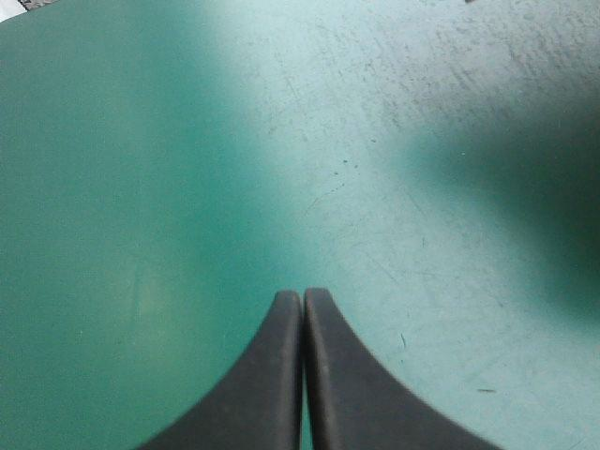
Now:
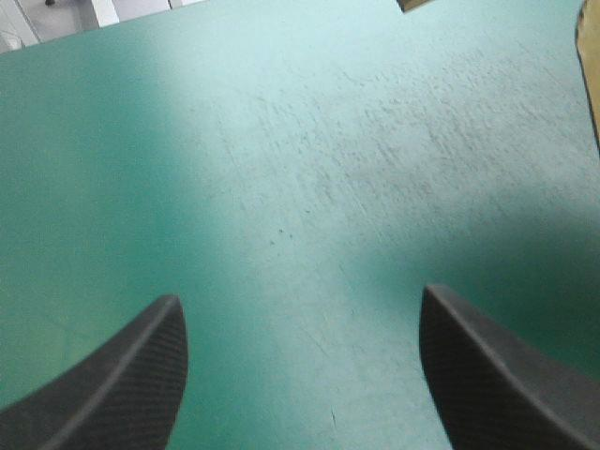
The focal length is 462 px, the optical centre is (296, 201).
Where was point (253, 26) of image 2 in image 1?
out of view
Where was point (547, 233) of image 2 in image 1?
out of view
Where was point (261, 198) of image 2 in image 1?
[323, 128]
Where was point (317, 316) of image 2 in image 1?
[385, 244]
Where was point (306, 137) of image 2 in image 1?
[370, 64]
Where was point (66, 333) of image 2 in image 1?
[138, 259]
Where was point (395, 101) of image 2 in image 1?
[470, 20]
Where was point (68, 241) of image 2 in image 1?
[136, 174]
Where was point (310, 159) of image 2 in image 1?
[375, 87]
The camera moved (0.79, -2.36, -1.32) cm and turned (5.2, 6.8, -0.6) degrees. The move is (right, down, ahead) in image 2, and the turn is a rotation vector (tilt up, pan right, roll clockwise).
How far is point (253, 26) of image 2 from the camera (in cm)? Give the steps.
Same point in image 1: out of view, so can't triangulate
Depth ≈ 61.3 cm
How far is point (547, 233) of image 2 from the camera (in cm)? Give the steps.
Same point in image 1: out of view, so can't triangulate
Depth ≈ 36.0 cm
